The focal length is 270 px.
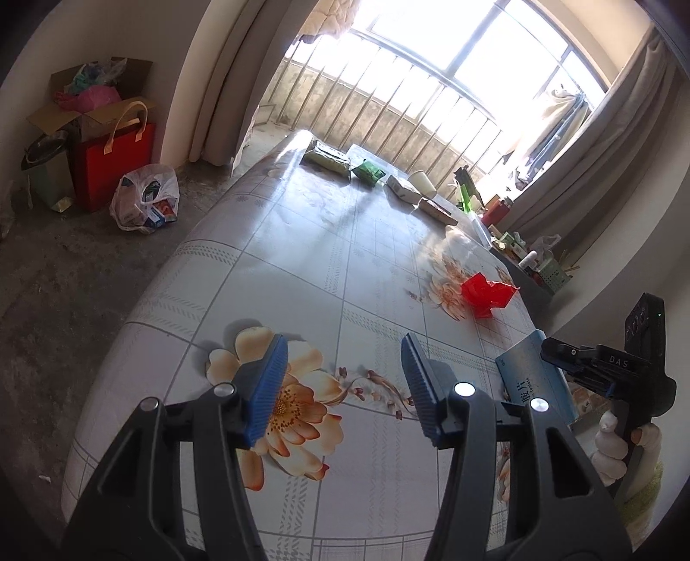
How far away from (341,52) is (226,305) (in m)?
2.241

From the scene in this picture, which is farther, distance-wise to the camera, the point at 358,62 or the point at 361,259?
the point at 358,62

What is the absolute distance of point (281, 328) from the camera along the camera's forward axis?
18.7 cm

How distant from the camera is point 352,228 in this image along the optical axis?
34.3cm

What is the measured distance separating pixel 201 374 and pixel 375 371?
133mm

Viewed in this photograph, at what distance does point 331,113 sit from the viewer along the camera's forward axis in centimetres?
191.4

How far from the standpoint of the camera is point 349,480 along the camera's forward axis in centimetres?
13.0

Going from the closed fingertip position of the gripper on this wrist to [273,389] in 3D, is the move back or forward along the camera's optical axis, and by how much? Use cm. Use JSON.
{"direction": "back", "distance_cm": 4.0}

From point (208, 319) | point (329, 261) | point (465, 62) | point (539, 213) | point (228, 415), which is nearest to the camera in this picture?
point (228, 415)

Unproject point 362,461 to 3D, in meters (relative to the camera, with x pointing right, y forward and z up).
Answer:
(0.010, 0.144, -0.124)

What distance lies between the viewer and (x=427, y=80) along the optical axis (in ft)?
5.275

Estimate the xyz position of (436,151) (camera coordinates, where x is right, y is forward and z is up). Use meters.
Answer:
(0.753, 1.976, 1.039)

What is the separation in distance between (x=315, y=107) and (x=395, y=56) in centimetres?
79.8

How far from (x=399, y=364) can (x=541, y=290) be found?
4.099 feet

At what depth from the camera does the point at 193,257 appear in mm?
190

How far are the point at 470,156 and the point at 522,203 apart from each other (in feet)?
3.373

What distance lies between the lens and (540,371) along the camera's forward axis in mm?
235

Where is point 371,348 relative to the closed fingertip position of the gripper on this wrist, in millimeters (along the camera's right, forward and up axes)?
(21, 89, -28)

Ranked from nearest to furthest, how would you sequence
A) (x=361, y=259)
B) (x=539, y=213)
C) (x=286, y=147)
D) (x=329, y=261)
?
(x=329, y=261) → (x=361, y=259) → (x=286, y=147) → (x=539, y=213)

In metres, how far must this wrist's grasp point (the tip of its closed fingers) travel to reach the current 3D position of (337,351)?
0.074

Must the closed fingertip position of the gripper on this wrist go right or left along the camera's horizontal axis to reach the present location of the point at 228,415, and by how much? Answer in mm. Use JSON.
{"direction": "left", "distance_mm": 35}

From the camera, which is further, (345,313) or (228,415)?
(345,313)

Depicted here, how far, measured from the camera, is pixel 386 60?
1552 millimetres

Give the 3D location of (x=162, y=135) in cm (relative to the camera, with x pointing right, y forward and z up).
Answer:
(-72.0, 74.1, 54.4)

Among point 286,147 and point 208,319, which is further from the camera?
point 286,147

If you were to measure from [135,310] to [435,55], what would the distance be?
2481mm

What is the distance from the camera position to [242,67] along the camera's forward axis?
802 mm
